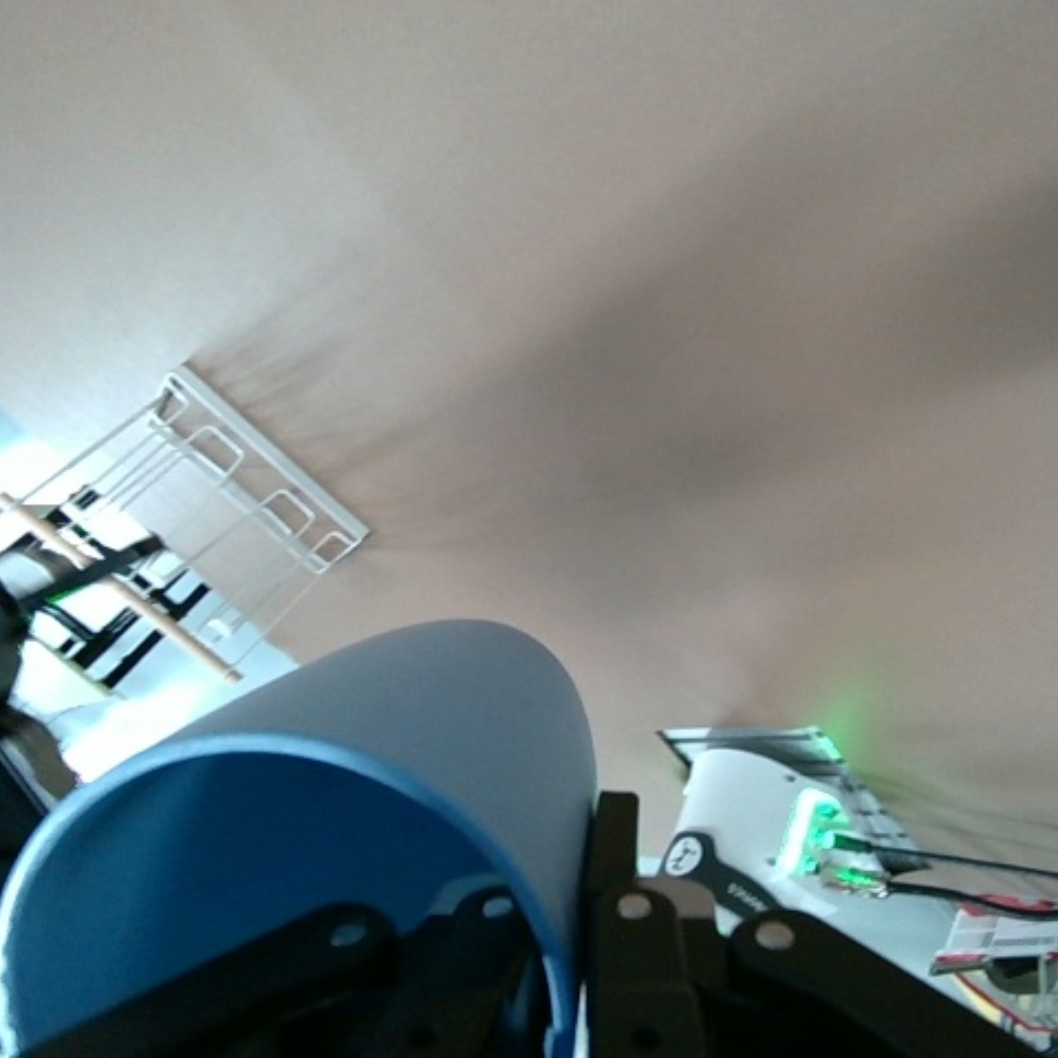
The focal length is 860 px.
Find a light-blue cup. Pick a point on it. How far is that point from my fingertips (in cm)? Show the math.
Where the fingertips would meet: at (593, 843), depth ≈ 16.4 cm
Light-blue cup: at (415, 765), depth ≈ 10.5 cm
Forward = object depth - fingertip depth = 10.5 - 16.4 = -5.9 cm
Right of the fingertips ≈ -1.8 cm
Down from the fingertips ≈ -3.1 cm
Total distance = √(forward² + right² + down²) = √((-5.9)² + (-1.8)² + (-3.1)²) = 6.9 cm
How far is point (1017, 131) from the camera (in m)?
0.351
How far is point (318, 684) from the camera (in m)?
0.124
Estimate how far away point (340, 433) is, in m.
0.748
